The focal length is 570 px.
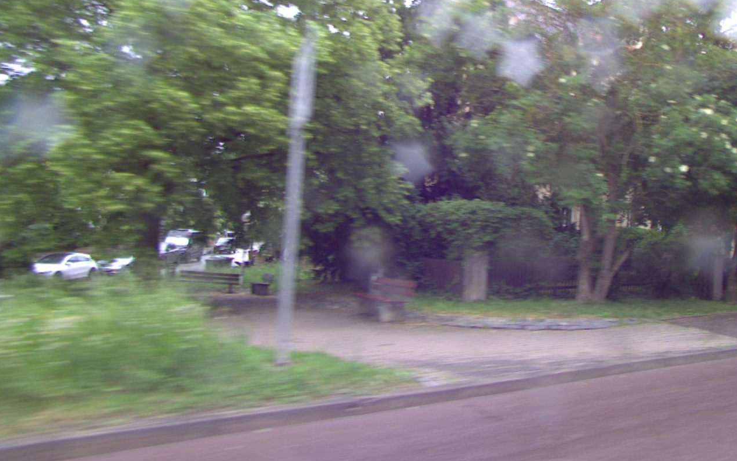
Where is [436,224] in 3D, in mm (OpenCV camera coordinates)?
(1765, -161, 14617)

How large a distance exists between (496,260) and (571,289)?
2.31 m

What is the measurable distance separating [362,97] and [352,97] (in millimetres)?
1129

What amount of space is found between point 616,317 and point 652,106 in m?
3.65

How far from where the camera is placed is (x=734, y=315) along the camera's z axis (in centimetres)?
940

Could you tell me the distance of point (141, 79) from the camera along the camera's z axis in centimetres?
938

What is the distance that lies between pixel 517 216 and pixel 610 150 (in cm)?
309

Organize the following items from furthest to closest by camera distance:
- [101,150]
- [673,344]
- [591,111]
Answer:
[591,111] > [101,150] > [673,344]

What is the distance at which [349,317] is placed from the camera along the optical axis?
10940 millimetres

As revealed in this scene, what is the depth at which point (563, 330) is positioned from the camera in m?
8.49

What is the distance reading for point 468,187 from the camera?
1749 cm

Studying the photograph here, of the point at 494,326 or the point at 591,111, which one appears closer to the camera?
the point at 494,326

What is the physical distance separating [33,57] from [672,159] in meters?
11.1

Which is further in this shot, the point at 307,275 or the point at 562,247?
the point at 307,275

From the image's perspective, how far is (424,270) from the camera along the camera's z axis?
1503 centimetres

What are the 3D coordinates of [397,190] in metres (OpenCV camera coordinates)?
(0.76, -0.97, 14.64)

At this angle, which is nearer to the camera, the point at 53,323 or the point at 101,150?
the point at 53,323

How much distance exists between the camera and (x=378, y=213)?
1555 cm

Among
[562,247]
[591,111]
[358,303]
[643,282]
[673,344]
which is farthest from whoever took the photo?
[562,247]

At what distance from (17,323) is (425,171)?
14.5 m

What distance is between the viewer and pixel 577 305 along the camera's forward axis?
9809 millimetres

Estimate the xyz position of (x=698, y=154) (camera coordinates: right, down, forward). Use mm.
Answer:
(5804, -1284, 9517)

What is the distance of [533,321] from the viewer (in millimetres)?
9166
